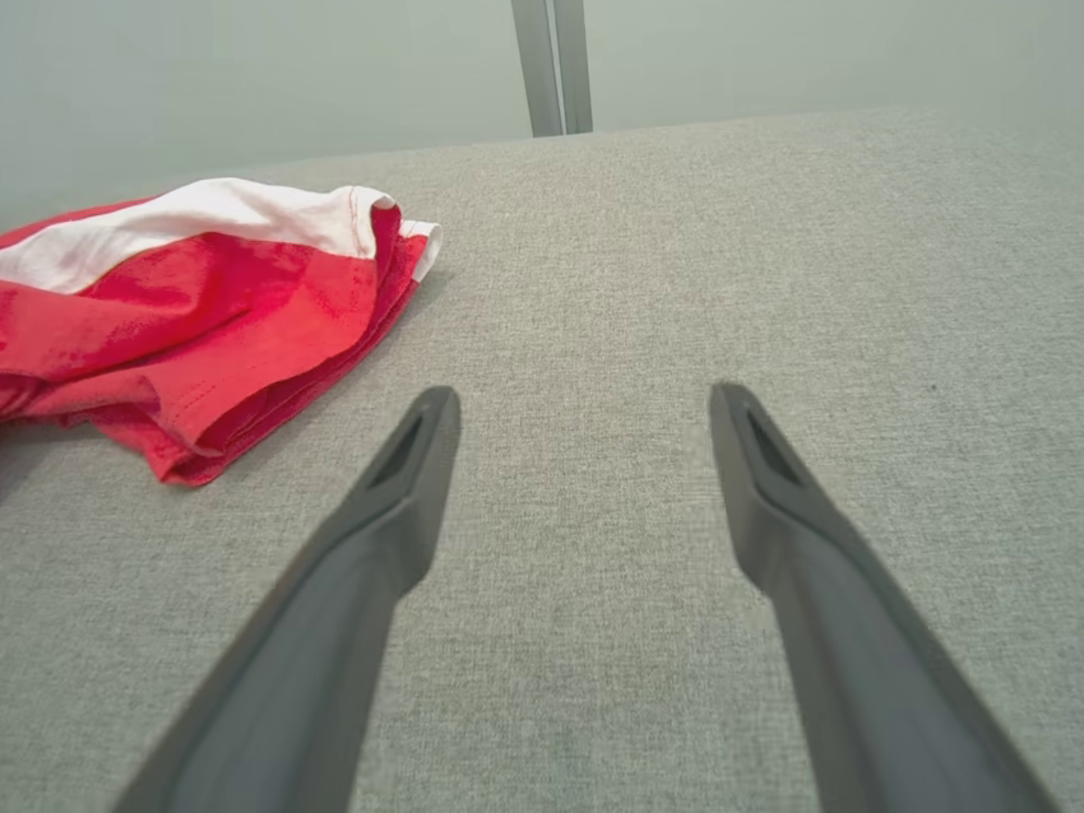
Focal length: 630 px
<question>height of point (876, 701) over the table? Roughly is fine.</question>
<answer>0.13 m</answer>
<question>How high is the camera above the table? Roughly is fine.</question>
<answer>0.20 m</answer>
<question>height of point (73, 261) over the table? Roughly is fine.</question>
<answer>0.04 m</answer>
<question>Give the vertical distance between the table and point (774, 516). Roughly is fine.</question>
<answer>0.13 m</answer>
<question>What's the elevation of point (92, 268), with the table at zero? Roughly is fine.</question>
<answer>0.04 m</answer>
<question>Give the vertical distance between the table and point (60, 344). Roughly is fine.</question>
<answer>0.04 m</answer>
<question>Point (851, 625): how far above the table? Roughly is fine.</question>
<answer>0.13 m</answer>
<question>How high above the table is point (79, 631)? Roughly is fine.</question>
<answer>0.00 m</answer>
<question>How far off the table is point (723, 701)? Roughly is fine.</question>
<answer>0.00 m</answer>
